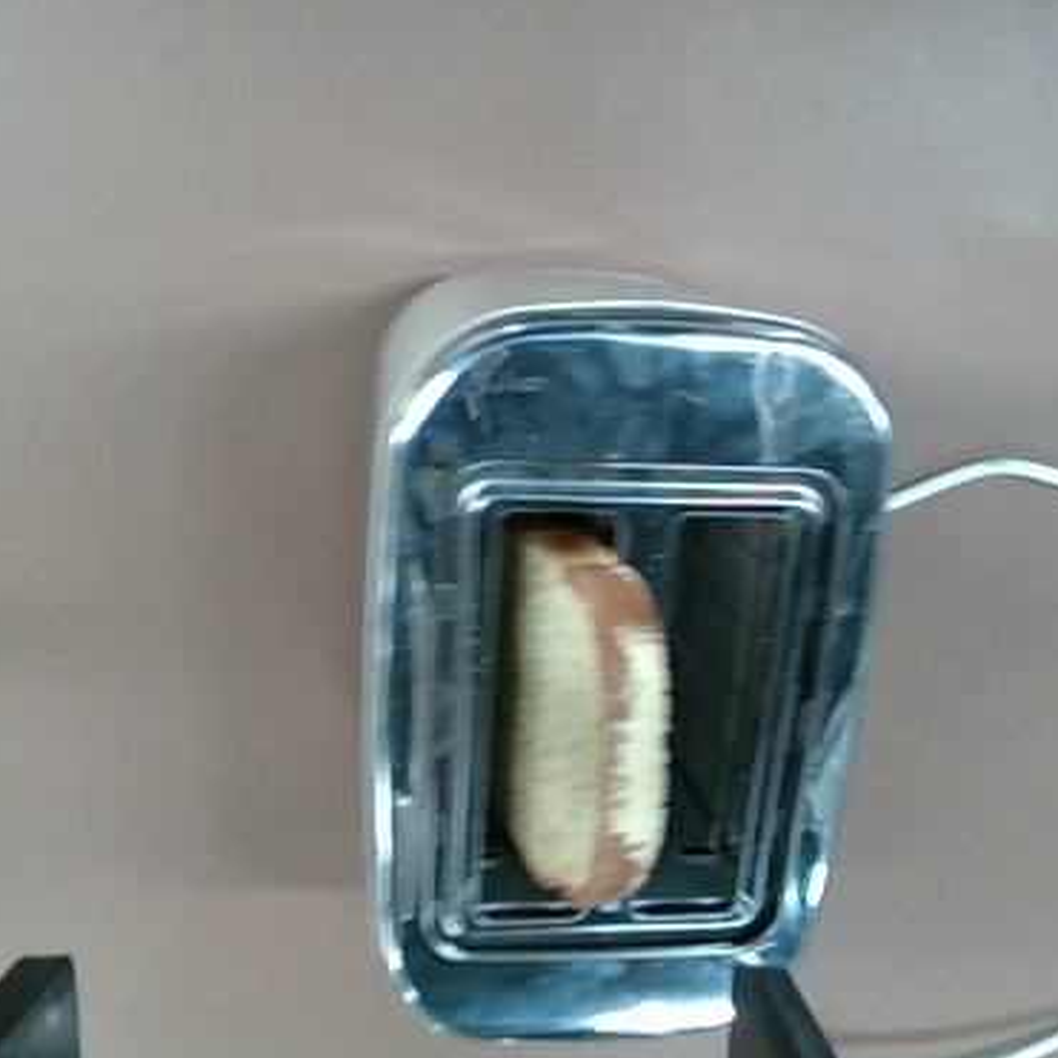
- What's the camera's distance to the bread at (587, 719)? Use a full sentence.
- Measured from the camera, the bread at (587, 719) is 30.5 centimeters away.
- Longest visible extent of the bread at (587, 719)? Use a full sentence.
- The estimate for the length of the bread at (587, 719) is 11.0 centimeters.
